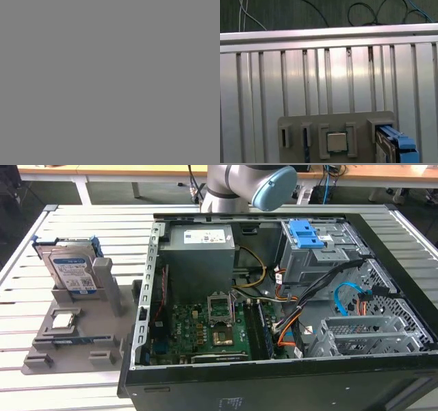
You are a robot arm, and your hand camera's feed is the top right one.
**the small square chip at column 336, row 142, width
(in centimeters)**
3.4 cm.

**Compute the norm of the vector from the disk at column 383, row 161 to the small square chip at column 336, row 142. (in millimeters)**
100 mm.

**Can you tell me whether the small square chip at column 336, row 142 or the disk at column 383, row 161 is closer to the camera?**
The disk.

